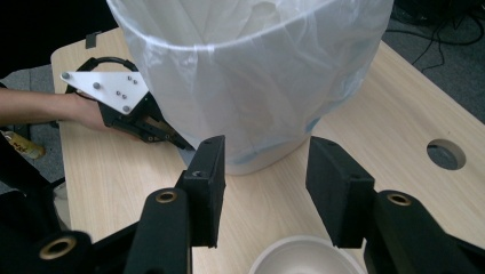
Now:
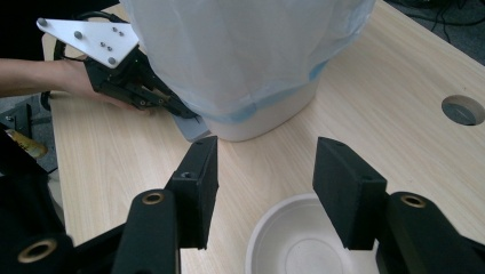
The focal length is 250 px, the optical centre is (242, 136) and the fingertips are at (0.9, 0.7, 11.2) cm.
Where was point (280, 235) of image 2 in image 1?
[276, 271]
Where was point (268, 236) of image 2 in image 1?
[265, 270]
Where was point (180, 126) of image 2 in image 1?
[184, 157]
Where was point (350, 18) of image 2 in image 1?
[345, 83]
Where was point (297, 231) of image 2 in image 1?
[291, 267]
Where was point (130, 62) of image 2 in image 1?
[141, 103]
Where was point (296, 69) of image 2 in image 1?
[294, 128]
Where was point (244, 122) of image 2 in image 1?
[244, 163]
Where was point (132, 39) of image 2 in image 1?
[144, 86]
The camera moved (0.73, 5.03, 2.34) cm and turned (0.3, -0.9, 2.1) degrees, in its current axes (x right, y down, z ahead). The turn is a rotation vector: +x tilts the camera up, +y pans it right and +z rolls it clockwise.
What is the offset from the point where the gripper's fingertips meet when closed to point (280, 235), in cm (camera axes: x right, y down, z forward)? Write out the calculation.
Match in image 1: (276, 271)
Lens distortion: small
With the camera's turn undone = (276, 271) rotated by (-0.3, 0.9, -2.1) degrees = (285, 272)
Parallax in y = 272 − 235 = 37 px
Pixels from centre = 272 − 136 = 136 px
Depth = (focal length × move down − pixels from centre × move ahead) / parallax = (250 × 5.03 − 136 × 2.34) / 37 = (1257.5 − 318.24) / 37 = 939.26 / 37 = 25.4 cm
Right of the camera ≈ 4.0 cm
Down from the camera ≈ 10.2 cm
From the fingertips = (right, down, depth) − fingertips = (4.0, 10.2, 25.4) − (0.9, 0.7, 11.2) = (3.1, 9.5, 14.2) cm
Is that point where the fingertips would close? no
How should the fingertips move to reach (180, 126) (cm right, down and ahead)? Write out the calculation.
Match in image 1: (184, 157)
Lens distortion: small
With the camera's turn undone = (184, 157) rotated by (-0.3, 0.9, -2.1) degrees = (189, 160)
Parallax in y = 160 − 126 = 34 px
Pixels from centre = 160 − 136 = 24 px
Depth = (focal length × move down − pixels from centre × move ahead) / parallax = (250 × 5.03 − 24 × 2.34) / 34 = (1257.5 − 56.16) / 34 = 1201.34 / 34 = 35.3 cm
Right of the camera = (x − centre x) × depth / focal length = (180 − 242) × 35.3 / 250 = -8.8 cm
Down from the camera = (y − centre y) × depth / focal length = (126 − 136) × 35.3 / 250 = -1.4 cm
From the fingertips = (right, down, depth) − fingertips = (-8.8, -1.4, 35.3) − (0.9, 0.7, 11.2) = (-9.7, -2.1, 24.1) cm
Is that point where the fingertips would close? no
